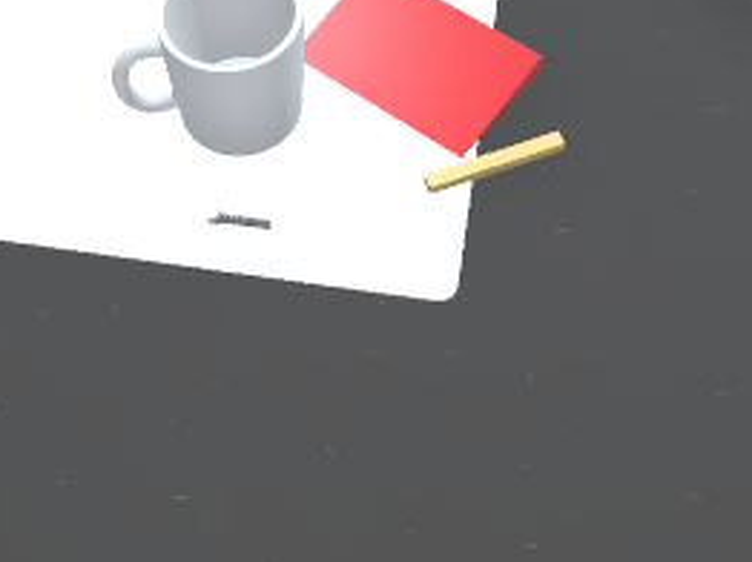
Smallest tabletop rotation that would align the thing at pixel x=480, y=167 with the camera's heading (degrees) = 69
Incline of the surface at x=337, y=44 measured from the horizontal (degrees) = 9
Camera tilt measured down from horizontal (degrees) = 61
